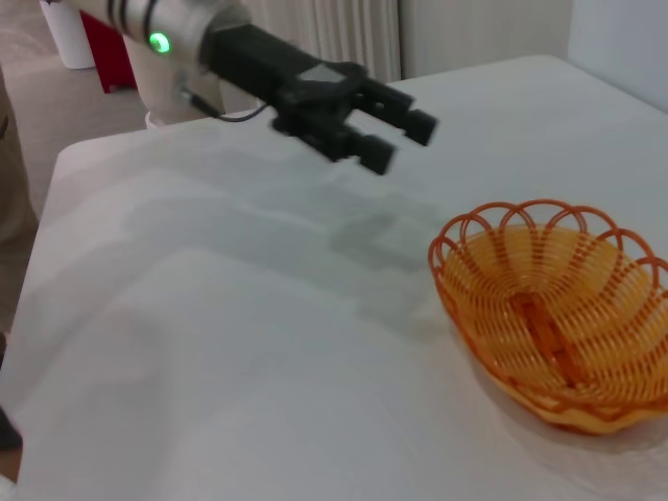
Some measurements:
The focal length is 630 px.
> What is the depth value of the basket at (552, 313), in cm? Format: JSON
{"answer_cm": 38.0}
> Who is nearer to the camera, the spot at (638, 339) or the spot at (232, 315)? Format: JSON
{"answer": "spot at (638, 339)"}
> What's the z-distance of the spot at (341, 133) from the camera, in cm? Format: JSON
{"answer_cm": 37.3}
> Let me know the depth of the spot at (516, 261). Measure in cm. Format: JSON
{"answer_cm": 40.6}
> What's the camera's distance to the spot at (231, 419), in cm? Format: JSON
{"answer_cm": 34.6}
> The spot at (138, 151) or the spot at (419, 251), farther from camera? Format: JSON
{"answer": "spot at (138, 151)"}
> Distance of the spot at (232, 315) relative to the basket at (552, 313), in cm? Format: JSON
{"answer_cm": 20.3}
